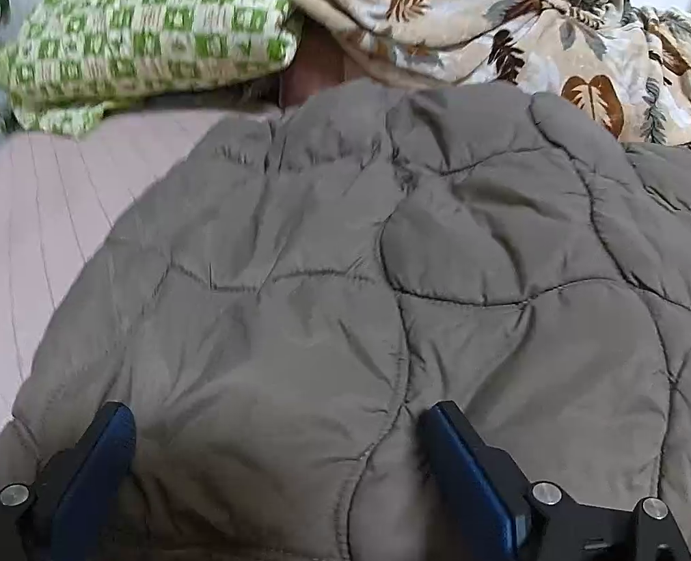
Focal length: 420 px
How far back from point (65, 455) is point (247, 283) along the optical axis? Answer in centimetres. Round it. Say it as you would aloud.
eight centimetres

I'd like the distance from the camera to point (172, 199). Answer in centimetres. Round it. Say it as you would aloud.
twenty centimetres

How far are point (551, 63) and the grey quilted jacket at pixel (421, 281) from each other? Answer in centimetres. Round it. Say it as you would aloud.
fifty-seven centimetres

